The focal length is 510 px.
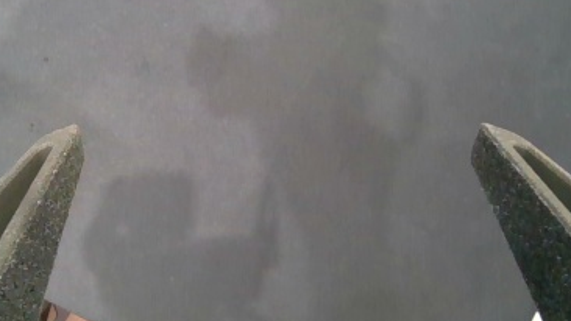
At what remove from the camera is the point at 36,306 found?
0.092 metres

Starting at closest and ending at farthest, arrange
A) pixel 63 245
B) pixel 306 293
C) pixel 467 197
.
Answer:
1. pixel 63 245
2. pixel 306 293
3. pixel 467 197

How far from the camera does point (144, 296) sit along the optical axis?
342 mm

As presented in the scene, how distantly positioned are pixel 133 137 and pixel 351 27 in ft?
0.573

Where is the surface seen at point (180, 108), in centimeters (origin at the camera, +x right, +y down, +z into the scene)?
(-7.3, -3.6, 34.5)

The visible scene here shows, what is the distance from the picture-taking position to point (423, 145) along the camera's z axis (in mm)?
388

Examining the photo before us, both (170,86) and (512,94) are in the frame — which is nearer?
(170,86)

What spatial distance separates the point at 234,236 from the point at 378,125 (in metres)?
0.132

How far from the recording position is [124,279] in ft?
1.109

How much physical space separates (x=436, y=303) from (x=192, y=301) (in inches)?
7.20

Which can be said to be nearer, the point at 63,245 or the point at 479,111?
the point at 63,245

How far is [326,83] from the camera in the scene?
0.370 meters

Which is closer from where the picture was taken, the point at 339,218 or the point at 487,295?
the point at 339,218

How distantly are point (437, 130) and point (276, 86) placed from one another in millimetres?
126

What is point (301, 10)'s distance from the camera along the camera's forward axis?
0.364m

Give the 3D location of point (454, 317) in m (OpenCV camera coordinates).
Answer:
(0.126, 0.119, 0.397)

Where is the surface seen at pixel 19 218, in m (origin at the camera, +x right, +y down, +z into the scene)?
(-0.049, 0.011, 0.088)

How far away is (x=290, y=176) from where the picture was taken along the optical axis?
0.365 meters

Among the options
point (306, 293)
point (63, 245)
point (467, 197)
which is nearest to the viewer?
point (63, 245)

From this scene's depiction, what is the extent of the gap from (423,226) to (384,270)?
44 mm

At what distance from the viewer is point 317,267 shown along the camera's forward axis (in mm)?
371

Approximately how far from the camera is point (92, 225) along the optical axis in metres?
0.332

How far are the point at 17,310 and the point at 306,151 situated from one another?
0.961 feet
